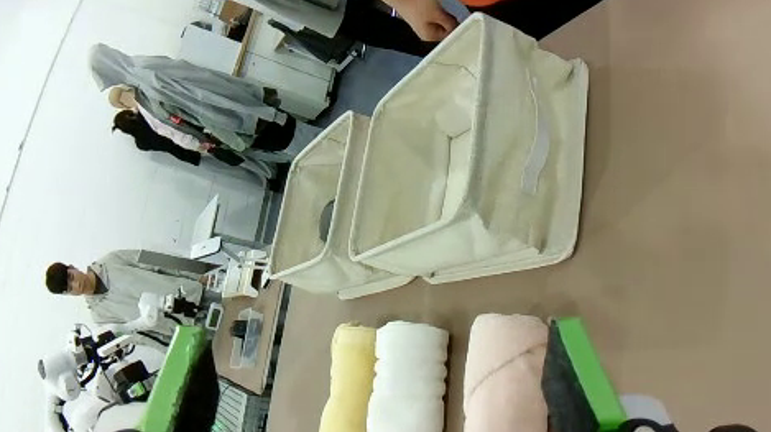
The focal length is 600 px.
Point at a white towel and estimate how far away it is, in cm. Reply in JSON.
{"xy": [406, 406], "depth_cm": 61.3}
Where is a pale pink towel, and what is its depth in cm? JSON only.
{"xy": [503, 424], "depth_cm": 47.2}
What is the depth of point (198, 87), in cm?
262.9
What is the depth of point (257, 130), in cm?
269.2
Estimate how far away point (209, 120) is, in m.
2.701
